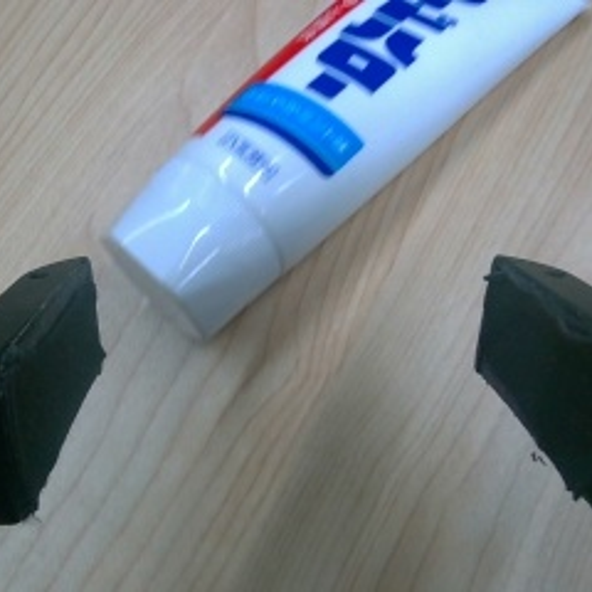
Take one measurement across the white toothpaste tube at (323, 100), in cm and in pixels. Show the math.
Real span ≈ 4.2 cm
Endpoints: (281, 52), (391, 176)
Span in pixels = √((391 - 281)² + (176 - 52)²) = 166 px
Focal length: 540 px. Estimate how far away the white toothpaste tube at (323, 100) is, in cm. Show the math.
Distance = focal length × real span / span in pixels = 540 × 4.2 / 166 = 13.7 cm
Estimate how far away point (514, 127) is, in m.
0.155
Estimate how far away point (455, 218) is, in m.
0.149
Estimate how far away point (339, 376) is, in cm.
14.0
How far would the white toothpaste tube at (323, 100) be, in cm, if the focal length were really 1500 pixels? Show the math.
Distance = focal length × real span / span in pixels = 1500 × 4.2 / 166 = 38.0 cm
